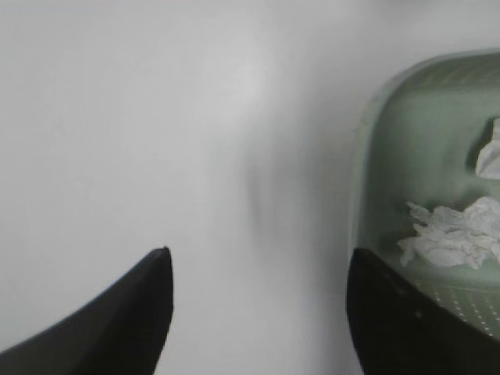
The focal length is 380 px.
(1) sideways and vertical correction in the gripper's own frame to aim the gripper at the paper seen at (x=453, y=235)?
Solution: right by 12.7 centimetres and down by 5.2 centimetres
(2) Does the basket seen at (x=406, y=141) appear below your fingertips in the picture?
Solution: no
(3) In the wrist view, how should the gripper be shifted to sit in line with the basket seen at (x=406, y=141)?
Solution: right by 9.3 centimetres and up by 0.7 centimetres
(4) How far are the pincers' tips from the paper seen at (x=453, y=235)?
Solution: 18.0 centimetres
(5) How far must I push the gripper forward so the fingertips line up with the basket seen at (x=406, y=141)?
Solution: 12.8 centimetres
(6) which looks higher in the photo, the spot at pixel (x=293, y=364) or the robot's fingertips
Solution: the robot's fingertips
